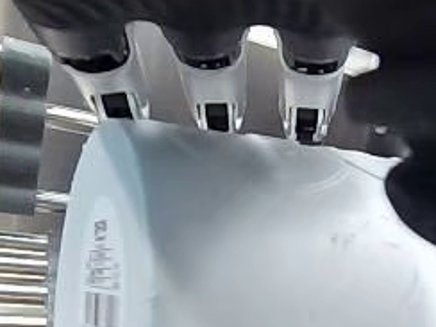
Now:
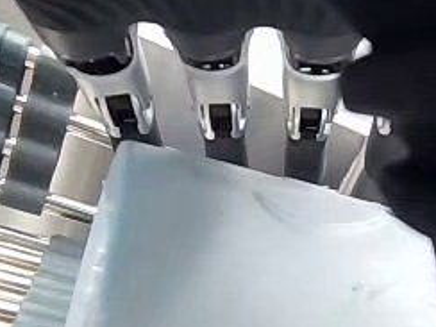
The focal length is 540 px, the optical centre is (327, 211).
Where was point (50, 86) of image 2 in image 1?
[21, 82]
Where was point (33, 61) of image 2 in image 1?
out of view
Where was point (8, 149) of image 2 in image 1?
out of view
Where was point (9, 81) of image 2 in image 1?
out of view
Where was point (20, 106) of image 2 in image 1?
out of view
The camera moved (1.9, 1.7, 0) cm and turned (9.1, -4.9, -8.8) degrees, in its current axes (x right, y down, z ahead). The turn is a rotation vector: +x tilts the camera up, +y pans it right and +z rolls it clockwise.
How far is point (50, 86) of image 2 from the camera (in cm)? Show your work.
Match in image 1: (21, 82)
Lens distortion: small
Without the rotation = (21, 82) rotated by (-9.1, 4.9, 8.8) degrees = (102, 135)
Parallax in x = 102 - 50 = 52 px
Pixels from centre = 102 - 327 = -225 px
Depth = (focal length · move right - pixels from centre · move ahead) / parallax = (540 · 1.9 - (-225) · 0) / 52 = (1026 - 0) / 52 = 1026 / 52 = 19.7 cm
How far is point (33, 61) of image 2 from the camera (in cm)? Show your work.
Match in image 1: out of view, so can't triangulate
Depth ≈ 19.8 cm
